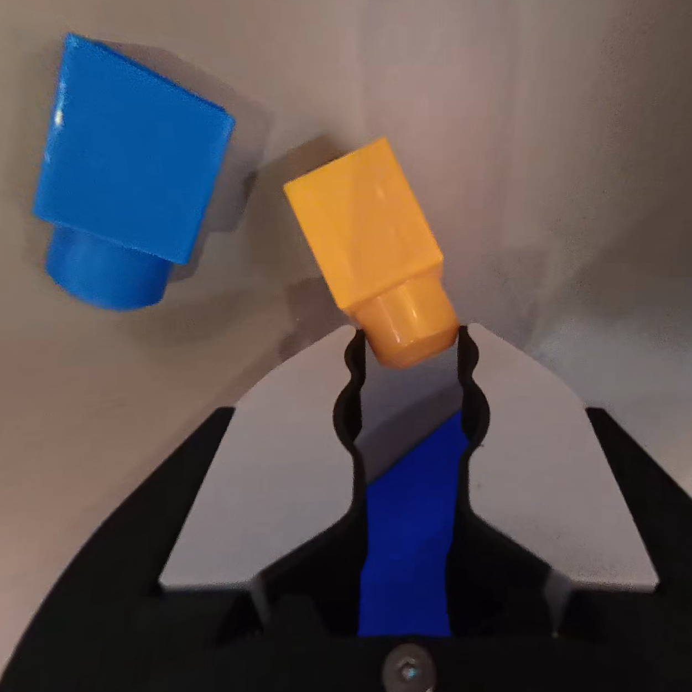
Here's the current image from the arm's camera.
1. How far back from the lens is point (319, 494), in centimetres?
7.5 cm
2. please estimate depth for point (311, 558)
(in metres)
0.066 m
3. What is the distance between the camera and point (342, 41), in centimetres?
13.4 cm
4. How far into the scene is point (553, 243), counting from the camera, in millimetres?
186 mm
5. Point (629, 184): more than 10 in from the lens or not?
no
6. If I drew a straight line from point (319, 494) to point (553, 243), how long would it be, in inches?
6.4 in
